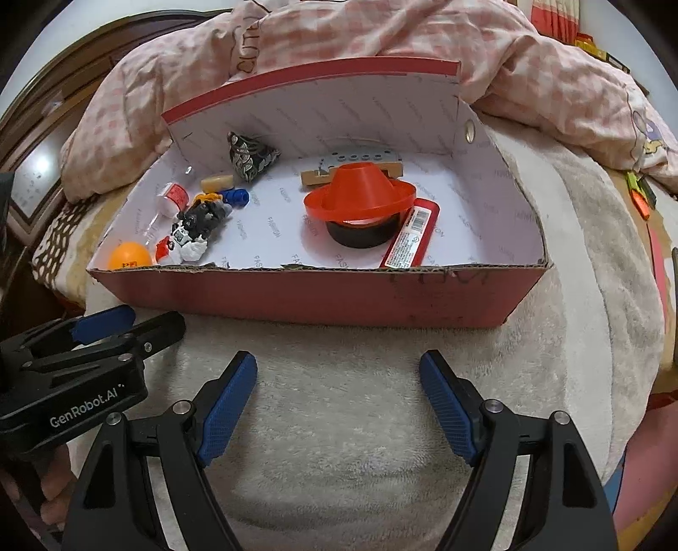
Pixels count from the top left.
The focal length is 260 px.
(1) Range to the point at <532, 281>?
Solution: 3.3 in
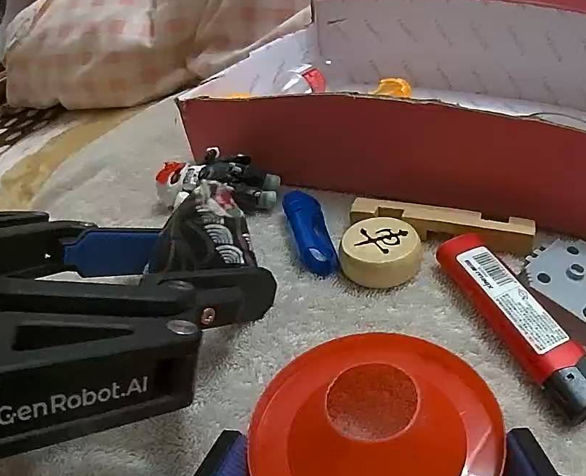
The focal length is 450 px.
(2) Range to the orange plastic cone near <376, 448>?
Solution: 3.4 in
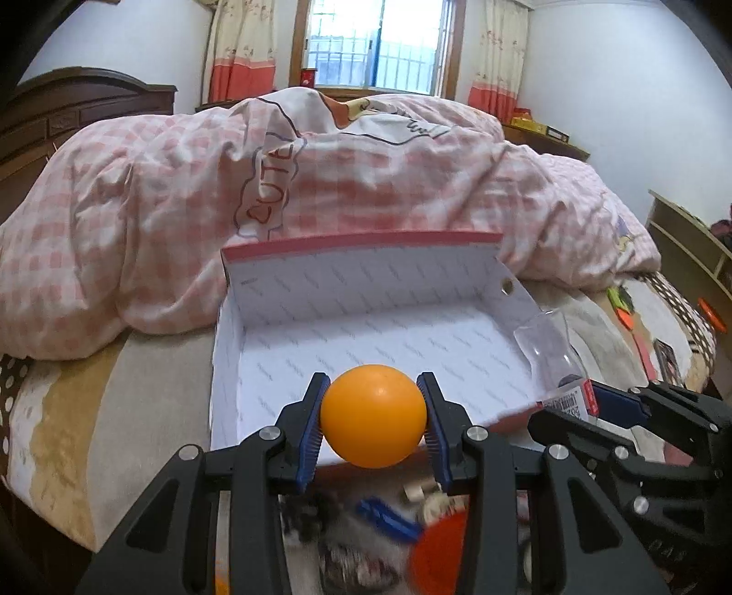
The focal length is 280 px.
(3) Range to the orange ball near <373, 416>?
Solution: 3.3 in
